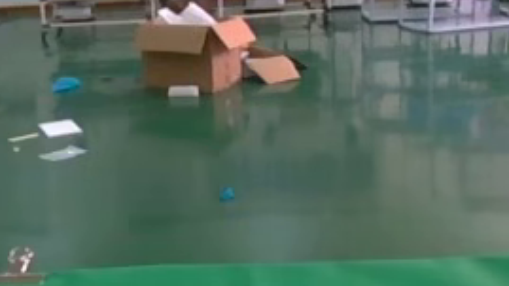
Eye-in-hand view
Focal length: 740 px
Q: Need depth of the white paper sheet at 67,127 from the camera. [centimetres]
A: 384.1
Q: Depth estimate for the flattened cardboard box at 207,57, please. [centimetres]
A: 412.4
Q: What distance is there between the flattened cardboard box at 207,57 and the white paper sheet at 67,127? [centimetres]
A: 87.5
